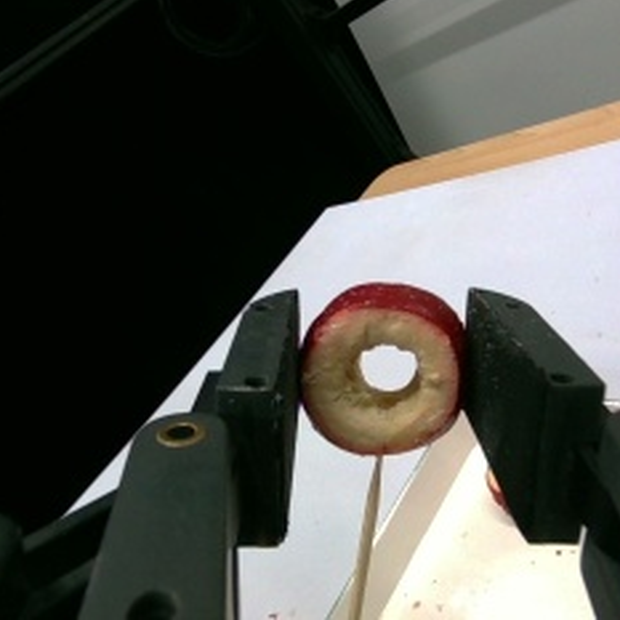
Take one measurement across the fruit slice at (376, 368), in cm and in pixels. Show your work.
Real size ≈ 2.5 cm
Edge pixels: (302, 368), (461, 368)
Apparent size = 461 - 302 = 159 px
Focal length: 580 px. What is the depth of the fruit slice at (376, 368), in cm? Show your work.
Distance from the camera = focal length * real size / apparent size = 580 * 2.5 / 159 = 9.1 cm
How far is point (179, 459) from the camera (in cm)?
6.4
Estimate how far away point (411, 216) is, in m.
0.500
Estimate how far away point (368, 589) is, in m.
0.235
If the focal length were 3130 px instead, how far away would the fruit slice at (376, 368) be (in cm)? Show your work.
Distance from the camera = focal length * real size / apparent size = 3130 * 2.5 / 159 = 49.2 cm
